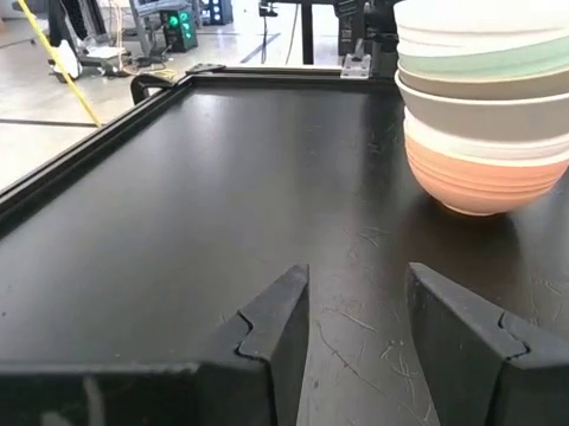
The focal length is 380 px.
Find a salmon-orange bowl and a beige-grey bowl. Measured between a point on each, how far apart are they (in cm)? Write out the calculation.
Salmon-orange bowl: at (483, 187), depth ~ 28.6 cm
Beige-grey bowl: at (532, 118), depth ~ 23.6 cm
Difference in the image plane ~ 4.0 cm
Depth difference = 28.6 - 23.6 = 5.0 cm
Straight-line distance = sqrt(difference in the image plane**2 + depth difference**2) = sqrt(4.0**2 + 5.0**2) = 6.4 cm
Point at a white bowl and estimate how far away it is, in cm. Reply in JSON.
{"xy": [480, 149], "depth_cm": 26.7}
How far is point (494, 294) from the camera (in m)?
0.29
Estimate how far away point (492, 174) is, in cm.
27.5
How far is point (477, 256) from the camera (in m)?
0.32
